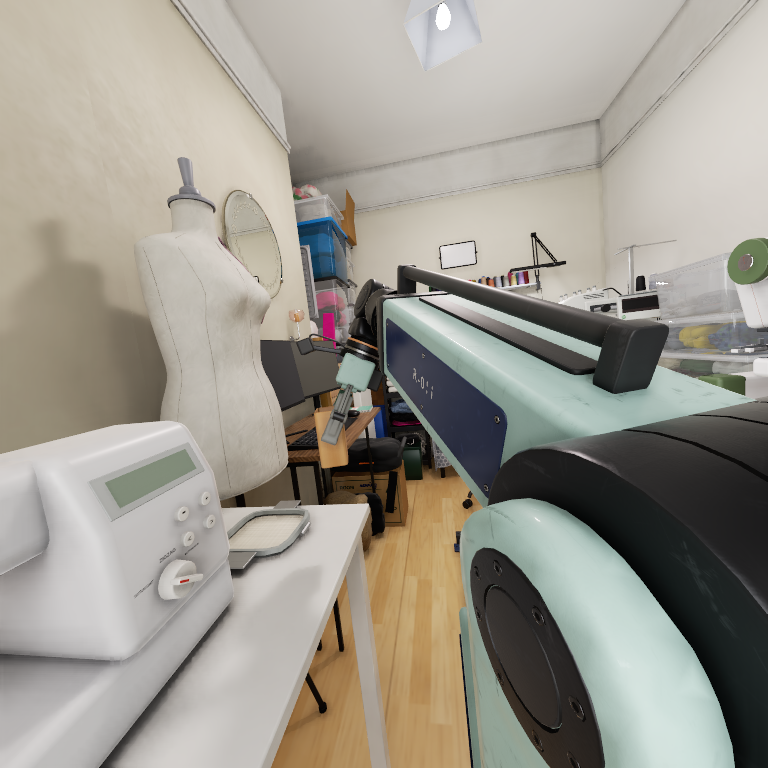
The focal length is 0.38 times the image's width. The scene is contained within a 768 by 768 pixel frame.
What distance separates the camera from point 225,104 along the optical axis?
1345 mm

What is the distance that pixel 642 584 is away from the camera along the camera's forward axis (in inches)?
2.93

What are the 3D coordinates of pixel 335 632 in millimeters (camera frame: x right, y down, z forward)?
(-188, 964, 1240)

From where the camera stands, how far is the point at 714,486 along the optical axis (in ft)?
0.255

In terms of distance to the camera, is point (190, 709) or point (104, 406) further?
point (104, 406)

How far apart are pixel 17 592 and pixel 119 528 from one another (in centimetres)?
10.7

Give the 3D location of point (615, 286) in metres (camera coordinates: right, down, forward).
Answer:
(1.825, -0.769, 2.520)

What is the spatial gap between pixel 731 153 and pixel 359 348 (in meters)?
2.178

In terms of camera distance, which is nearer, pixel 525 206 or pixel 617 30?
pixel 617 30

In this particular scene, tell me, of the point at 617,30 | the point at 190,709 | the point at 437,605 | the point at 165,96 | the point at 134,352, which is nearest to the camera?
the point at 190,709

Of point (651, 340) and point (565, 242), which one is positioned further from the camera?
point (565, 242)

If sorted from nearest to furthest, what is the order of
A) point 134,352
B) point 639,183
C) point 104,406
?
point 104,406
point 134,352
point 639,183

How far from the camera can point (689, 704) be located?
0.062 metres

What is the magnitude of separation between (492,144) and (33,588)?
343.6 centimetres

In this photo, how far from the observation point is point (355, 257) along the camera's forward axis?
9.664ft

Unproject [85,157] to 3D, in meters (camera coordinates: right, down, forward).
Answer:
(-0.707, -0.536, 0.757)

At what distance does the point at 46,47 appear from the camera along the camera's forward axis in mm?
697

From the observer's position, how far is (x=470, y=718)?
0.193 metres

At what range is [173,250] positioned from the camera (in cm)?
70.1

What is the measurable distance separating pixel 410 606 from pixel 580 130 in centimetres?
350.1

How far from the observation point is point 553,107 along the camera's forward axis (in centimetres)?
233.1

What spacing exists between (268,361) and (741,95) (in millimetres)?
2381

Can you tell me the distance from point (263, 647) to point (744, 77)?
2.592 m
